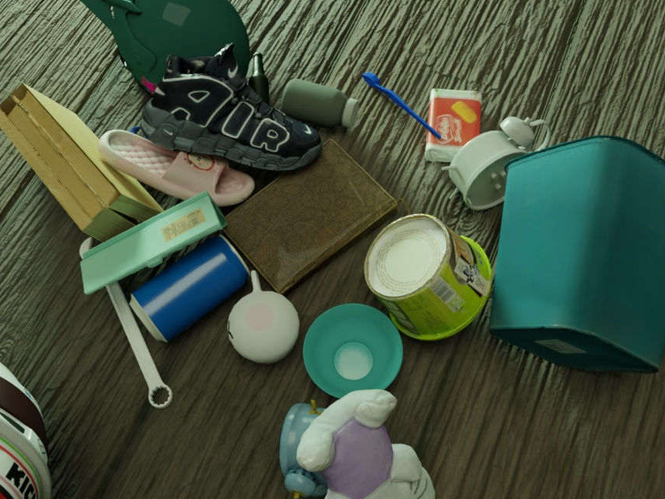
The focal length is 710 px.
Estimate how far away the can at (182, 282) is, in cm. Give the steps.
Edges: (142, 323), (237, 252)
True size across the line of sight ≈ 15.5 cm
Apparent size = √((237 − 142)² + (323 − 252)²) = 119 px
Distance = focal length × true size ÷ apparent size = 710 × 15.5 ÷ 119 = 92.5 cm
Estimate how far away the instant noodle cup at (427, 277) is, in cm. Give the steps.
Edges: (363, 273), (492, 273)
True size across the line of sight ≈ 15.9 cm
Apparent size = 492 − 363 = 129 px
Distance = focal length × true size ÷ apparent size = 710 × 15.9 ÷ 129 = 87.5 cm
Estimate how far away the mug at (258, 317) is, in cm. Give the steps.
Edges: (282, 294), (248, 360)
True size across the line of sight ≈ 9.3 cm
Apparent size = √((282 − 248)² + (360 − 294)²) = 74 px
Distance = focal length × true size ÷ apparent size = 710 × 9.3 ÷ 74 = 89.2 cm
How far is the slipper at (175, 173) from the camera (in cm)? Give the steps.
Edges: (97, 146), (252, 192)
True size across the line of sight ≈ 22.5 cm
Apparent size = √((252 − 97)² + (192 − 146)²) = 162 px
Distance = focal length × true size ÷ apparent size = 710 × 22.5 ÷ 162 = 98.6 cm
